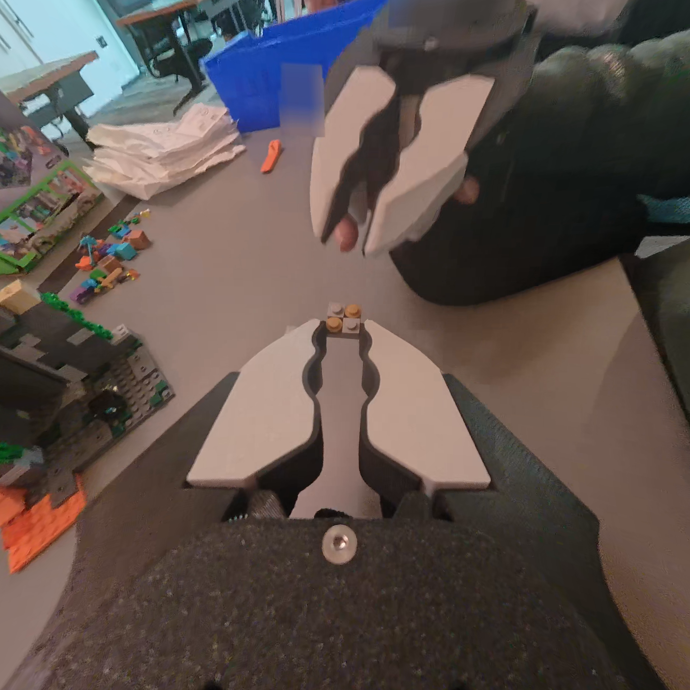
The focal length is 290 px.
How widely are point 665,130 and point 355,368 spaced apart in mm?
268

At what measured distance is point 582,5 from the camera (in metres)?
0.456

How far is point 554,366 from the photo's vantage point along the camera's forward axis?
180mm

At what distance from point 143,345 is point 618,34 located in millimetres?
877

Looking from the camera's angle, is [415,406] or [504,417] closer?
[415,406]

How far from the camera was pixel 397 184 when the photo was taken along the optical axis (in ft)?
0.385

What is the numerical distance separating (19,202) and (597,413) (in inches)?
26.02

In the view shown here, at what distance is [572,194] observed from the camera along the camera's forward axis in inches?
9.35

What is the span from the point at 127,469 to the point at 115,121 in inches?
208.21

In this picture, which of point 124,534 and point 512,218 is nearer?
point 124,534

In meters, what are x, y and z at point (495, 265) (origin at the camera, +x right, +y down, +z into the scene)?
(0.109, -0.058, 0.210)

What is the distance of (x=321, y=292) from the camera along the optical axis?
0.258 m

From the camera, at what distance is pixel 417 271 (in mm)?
228

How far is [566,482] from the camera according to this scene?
0.147m

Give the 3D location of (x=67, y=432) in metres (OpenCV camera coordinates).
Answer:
(-0.215, 0.068, 0.224)

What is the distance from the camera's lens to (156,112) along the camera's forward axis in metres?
3.386

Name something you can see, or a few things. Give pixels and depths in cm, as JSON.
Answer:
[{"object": "small dark square plate", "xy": [343, 318], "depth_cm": 13.7}, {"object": "grey table", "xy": [224, 231], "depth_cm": 34.8}]

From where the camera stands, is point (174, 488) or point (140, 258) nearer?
point (174, 488)
